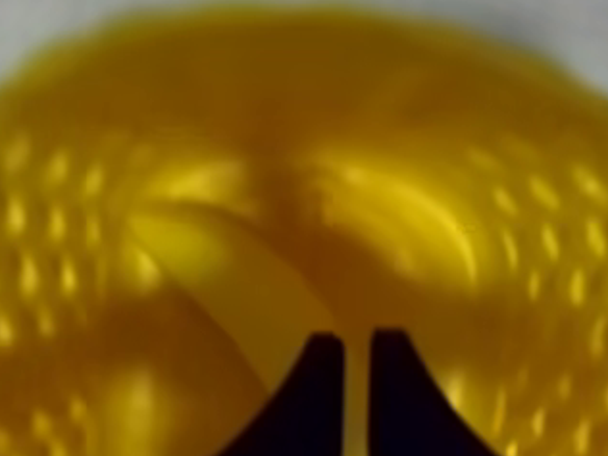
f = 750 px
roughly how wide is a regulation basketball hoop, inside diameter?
It's about 18 inches (46 cm) across.
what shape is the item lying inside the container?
It's long and gently curved.
Depth-wise, how much farther is the surface at 462,6 than the surface at 0,316? Give it in cm. Answer in a sentence.
Depth-wise, the surface at 462,6 exceeds the surface at 0,316 by 8.2 centimetres.
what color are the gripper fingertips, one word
Black
Estimate depth: the surface at 593,137. Give it in cm. Tell me briefly.
The depth at the surface at 593,137 is 17.3 centimetres.
camera-to-surface at 191,306 minus camera-to-surface at 2,158? Give it in cm. Answer in a sentence.
Depth-wise, the surface at 191,306 exceeds the surface at 2,158 by 9.0 centimetres.
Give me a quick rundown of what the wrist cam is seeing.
The view looks down into a shiny yellow container with rows of small bright openings along its sides. A long yellow item that looks like a banana lies inside, and two dark gripper fingers reach in from the bottom edge. A bit of grey surface shows at the top corners.
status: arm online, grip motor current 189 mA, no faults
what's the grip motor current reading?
189 mA
Let me know the depth of the basket @ 585,239. Give it in cm. Answer in a sentence.
The estimated depth of the basket @ 585,239 from the camera is 20.9 centimetres.
